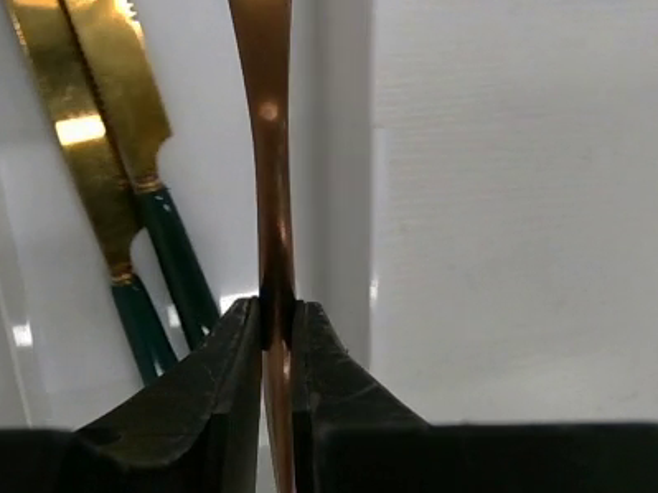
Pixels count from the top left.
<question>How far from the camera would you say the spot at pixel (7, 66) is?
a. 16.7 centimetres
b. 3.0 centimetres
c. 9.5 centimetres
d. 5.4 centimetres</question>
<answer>a</answer>
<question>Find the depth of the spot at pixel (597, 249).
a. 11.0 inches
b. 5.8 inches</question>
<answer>a</answer>
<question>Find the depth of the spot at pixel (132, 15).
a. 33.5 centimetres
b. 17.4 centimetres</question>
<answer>b</answer>
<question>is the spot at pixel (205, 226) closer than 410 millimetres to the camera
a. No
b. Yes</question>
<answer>b</answer>
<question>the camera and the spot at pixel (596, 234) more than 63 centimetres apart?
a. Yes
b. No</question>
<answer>b</answer>
